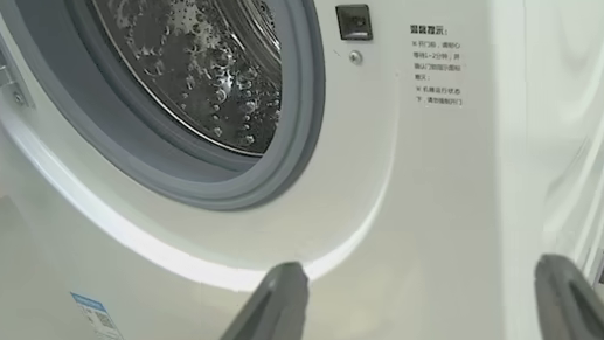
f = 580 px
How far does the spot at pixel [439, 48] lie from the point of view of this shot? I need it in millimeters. 331 mm
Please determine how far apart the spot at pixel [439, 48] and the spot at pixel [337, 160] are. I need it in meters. 0.142 m
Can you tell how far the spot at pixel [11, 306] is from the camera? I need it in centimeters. 110.4 cm
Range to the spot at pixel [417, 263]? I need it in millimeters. 420 mm
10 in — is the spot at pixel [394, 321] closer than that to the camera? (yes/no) No
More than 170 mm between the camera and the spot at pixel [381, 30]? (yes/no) Yes
